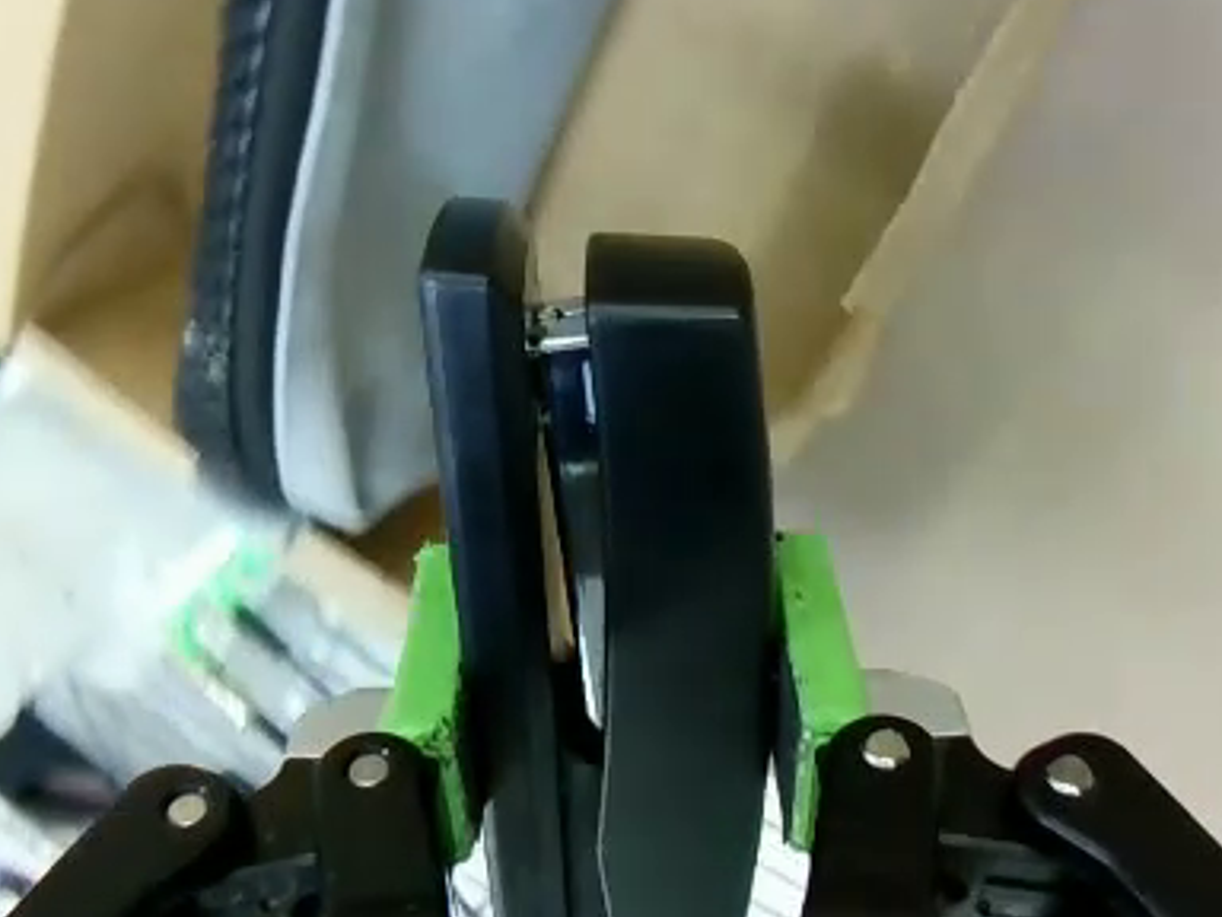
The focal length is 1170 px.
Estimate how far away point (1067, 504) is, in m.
0.281
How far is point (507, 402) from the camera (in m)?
0.116
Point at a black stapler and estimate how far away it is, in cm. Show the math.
Pixel: (641, 466)
Edge pixels: (463, 623), (776, 590)
Size in the image = √((776 - 463)² + (623 - 590)²) = 315 px
True size ≈ 3.4 cm
Depth = focal length · true size / size in the image = 1170 · 3.4 / 315 = 12.6 cm
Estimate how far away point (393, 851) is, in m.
0.091
